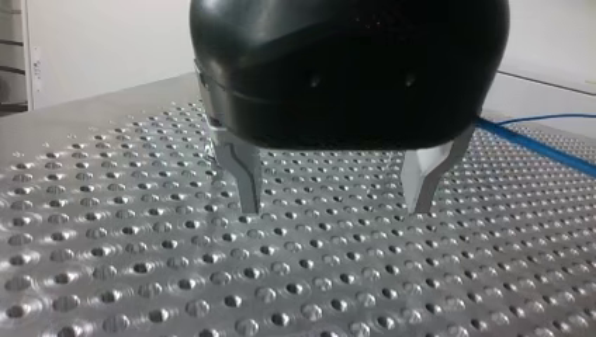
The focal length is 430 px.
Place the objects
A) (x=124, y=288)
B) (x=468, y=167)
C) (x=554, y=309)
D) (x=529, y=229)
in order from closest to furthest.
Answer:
(x=124, y=288) → (x=554, y=309) → (x=529, y=229) → (x=468, y=167)

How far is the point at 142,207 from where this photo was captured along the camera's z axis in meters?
0.22

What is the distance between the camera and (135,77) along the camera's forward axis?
136.1 cm

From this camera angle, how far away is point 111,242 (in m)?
0.19

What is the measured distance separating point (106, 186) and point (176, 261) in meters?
0.07

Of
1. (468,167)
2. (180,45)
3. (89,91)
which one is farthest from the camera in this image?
(89,91)

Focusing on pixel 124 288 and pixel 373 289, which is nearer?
pixel 124 288

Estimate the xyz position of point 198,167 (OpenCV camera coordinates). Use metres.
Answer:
(-0.067, -0.009, 0.274)

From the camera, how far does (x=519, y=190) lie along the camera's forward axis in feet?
1.20

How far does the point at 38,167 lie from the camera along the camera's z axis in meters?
0.23

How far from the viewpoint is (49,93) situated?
1.48 metres

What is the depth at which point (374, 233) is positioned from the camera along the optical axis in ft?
0.80

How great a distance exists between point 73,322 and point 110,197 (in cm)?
8.8

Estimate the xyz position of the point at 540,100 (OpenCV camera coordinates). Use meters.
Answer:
(0.589, -0.202, 1.062)

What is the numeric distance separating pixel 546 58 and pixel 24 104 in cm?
193.4

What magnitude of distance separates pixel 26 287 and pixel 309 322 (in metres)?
0.10

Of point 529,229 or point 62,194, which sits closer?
point 62,194

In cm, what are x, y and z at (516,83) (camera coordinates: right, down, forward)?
(53.1, -24.5, 106.6)

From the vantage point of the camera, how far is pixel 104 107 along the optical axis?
336mm

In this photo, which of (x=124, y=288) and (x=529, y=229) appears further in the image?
(x=529, y=229)

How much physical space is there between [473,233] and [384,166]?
10.0cm

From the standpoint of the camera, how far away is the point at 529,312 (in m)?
0.20

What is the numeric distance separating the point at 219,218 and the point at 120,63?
1.31 metres
